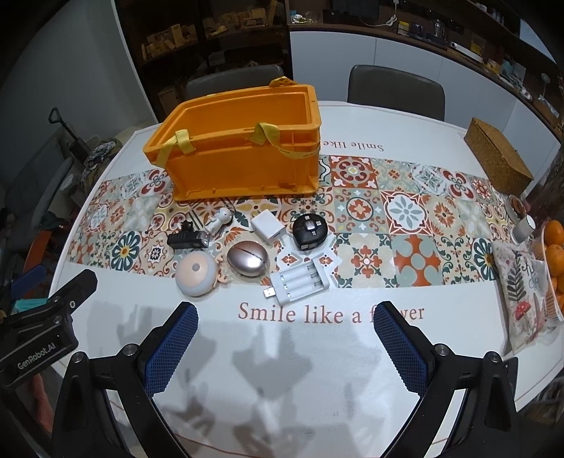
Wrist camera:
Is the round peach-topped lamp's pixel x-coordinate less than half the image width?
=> Yes
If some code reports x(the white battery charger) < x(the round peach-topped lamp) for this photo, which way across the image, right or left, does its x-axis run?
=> Left
